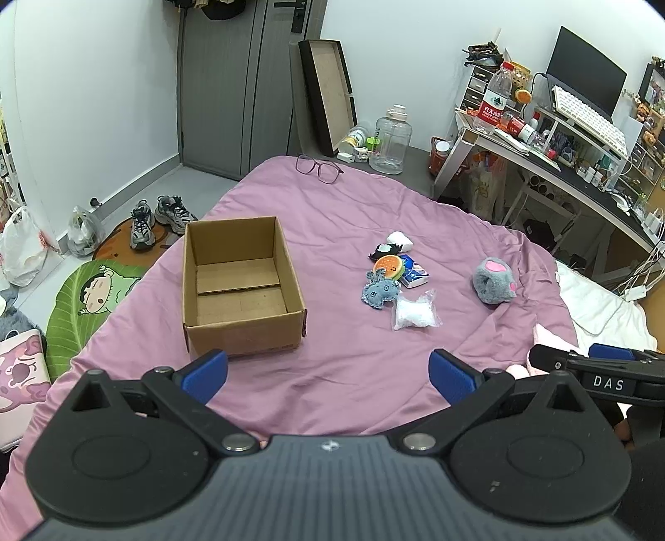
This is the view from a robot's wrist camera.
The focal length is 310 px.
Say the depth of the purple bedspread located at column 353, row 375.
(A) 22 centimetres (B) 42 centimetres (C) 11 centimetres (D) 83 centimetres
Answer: (B) 42 centimetres
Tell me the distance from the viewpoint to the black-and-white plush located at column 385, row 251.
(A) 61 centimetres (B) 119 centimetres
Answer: (A) 61 centimetres
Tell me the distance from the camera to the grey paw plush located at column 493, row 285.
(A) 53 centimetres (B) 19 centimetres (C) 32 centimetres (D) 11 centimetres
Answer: (A) 53 centimetres
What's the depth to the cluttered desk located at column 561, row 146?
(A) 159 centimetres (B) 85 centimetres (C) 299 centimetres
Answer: (B) 85 centimetres
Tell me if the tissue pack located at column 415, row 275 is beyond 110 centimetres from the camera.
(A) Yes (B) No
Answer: (B) No
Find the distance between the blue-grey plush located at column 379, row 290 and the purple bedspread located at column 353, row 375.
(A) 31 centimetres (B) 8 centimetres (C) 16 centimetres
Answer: (C) 16 centimetres
